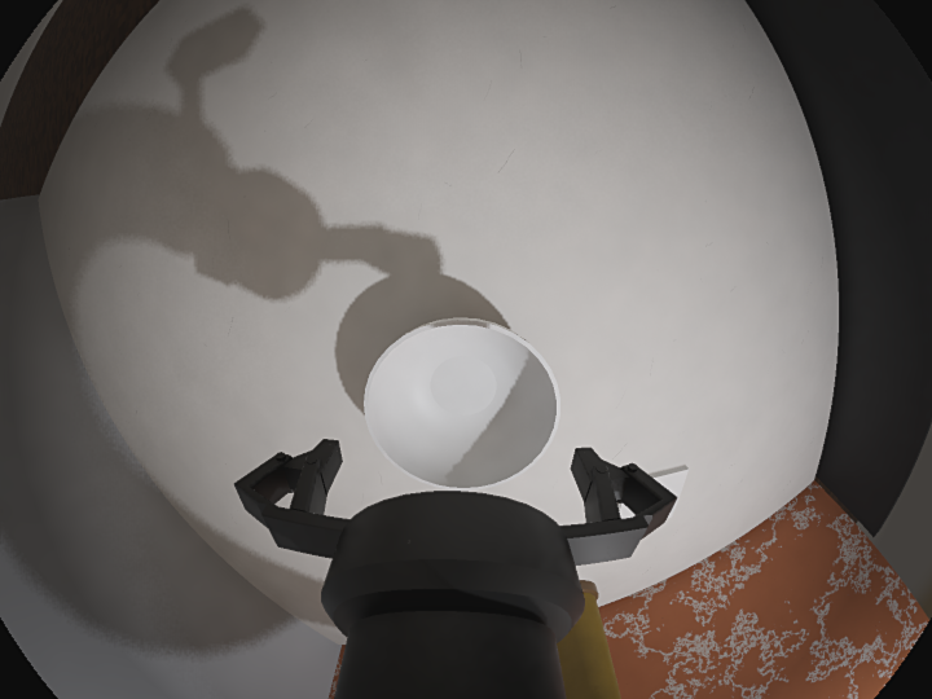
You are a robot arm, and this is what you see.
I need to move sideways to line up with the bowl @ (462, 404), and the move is 2 millimetres to the right.
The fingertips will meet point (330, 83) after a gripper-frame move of 105 millimetres to the left, 232 millimetres up and 140 millimetres forward.
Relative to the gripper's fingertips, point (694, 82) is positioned 211 millimetres to the right, 260 millimetres up and 133 millimetres forward.
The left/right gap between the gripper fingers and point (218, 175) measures 223 millimetres to the left.
